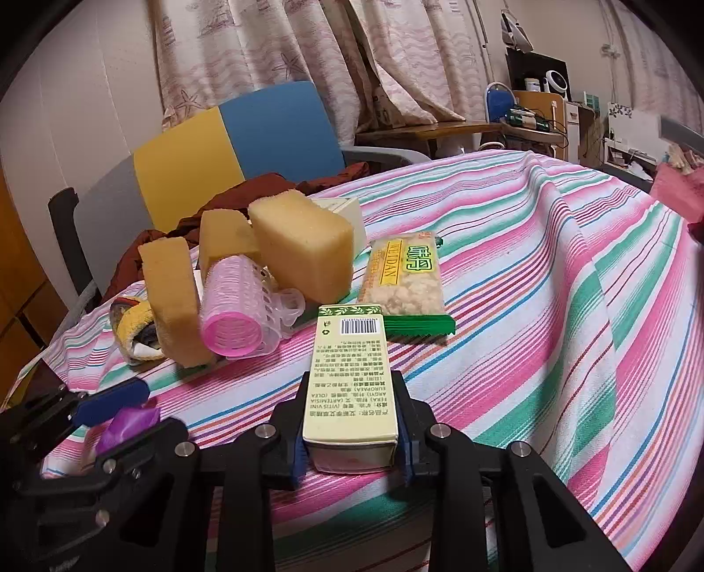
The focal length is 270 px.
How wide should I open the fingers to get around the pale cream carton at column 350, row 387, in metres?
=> Around 0.030 m, I'd say.
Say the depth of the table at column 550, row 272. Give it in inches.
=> The camera is 5.9 in from the table at column 550, row 272.
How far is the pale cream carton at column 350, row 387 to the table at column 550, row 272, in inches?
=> My estimate is 6.3 in.
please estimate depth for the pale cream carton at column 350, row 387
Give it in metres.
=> Around 0.091 m.
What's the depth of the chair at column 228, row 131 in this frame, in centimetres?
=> The chair at column 228, row 131 sits about 73.9 cm away.
